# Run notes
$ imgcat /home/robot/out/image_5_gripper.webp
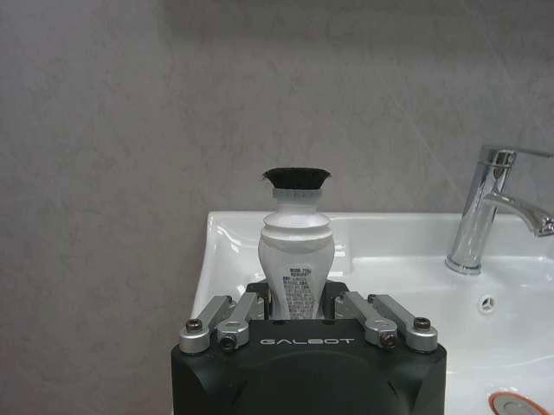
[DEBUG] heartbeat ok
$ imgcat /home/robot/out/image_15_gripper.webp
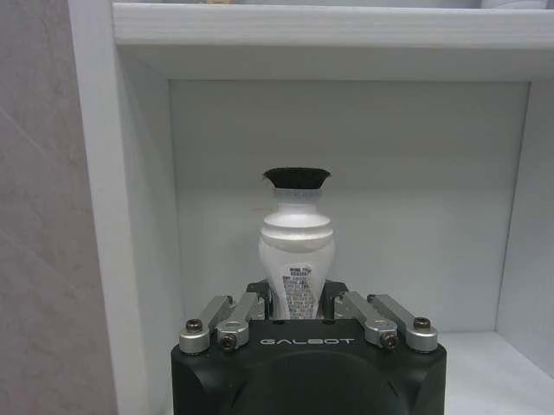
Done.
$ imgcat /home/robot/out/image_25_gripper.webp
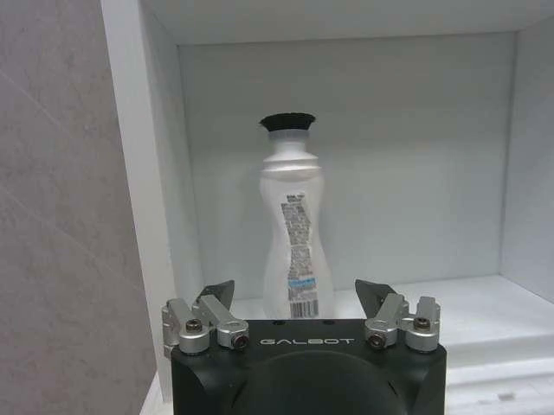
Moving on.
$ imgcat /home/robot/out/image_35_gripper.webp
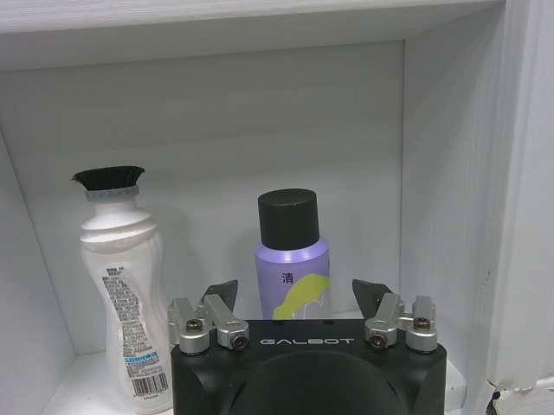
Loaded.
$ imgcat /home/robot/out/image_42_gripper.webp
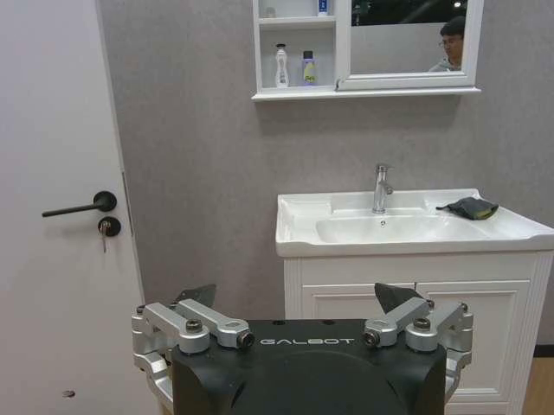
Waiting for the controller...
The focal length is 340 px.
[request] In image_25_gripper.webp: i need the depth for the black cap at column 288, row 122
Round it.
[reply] 0.21 meters
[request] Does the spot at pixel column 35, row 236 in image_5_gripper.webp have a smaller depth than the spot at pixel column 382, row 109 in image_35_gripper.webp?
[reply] no
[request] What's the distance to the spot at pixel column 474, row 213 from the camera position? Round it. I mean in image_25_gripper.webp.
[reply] 0.30 meters
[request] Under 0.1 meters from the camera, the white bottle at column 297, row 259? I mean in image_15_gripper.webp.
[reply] no
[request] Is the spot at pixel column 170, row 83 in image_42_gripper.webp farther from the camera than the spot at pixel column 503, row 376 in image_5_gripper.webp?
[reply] yes
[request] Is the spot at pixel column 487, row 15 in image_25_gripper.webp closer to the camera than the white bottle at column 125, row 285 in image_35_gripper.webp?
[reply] no
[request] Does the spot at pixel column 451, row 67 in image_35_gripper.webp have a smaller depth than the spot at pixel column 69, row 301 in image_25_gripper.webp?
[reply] yes
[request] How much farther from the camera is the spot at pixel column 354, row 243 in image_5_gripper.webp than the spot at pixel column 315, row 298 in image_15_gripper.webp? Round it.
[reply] 0.34 meters
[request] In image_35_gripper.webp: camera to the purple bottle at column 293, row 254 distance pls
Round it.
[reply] 0.19 meters
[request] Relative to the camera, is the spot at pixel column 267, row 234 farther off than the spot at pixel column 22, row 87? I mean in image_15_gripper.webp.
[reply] no
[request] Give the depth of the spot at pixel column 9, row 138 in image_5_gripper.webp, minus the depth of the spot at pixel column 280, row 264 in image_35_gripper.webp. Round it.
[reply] 0.27 meters
